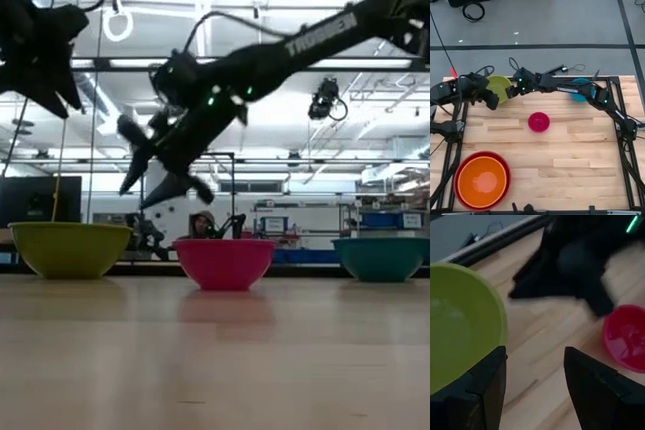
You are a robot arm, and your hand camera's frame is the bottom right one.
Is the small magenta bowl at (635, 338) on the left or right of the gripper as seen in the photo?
right

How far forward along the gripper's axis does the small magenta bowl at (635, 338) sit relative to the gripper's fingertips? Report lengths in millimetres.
243

